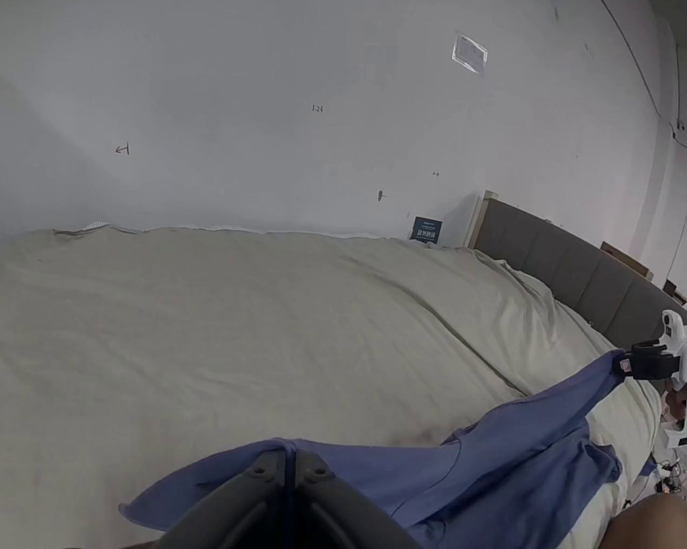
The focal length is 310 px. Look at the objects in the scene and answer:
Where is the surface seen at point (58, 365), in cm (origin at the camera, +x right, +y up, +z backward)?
(-37.7, -10.7, -27.5)

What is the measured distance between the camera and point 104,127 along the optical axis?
712 mm

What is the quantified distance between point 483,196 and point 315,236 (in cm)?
99.1

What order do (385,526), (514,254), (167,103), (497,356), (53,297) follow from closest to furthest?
1. (385,526)
2. (53,297)
3. (497,356)
4. (167,103)
5. (514,254)

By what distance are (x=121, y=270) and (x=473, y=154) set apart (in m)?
1.521

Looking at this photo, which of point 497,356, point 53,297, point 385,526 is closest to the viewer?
point 385,526

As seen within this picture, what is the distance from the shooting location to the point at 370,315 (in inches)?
24.46

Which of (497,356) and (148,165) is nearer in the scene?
(497,356)

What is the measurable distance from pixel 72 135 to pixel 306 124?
0.795m

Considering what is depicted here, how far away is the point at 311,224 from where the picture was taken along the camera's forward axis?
3.906ft

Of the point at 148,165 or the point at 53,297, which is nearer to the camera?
the point at 53,297

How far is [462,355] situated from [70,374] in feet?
2.167

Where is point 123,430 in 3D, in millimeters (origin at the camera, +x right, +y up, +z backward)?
(-234, -163, -241)

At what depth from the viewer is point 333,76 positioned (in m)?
0.982

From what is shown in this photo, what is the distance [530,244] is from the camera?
1216mm

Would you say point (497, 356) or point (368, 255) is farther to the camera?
point (368, 255)

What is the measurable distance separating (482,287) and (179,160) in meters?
1.081

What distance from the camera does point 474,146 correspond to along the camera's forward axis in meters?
1.378

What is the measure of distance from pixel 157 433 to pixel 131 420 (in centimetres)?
3.7

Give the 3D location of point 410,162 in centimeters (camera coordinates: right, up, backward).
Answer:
(29.5, 48.3, -127.3)

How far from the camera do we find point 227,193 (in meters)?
0.995

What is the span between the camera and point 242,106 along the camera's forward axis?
2.945 feet

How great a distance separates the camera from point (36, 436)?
18.0 centimetres
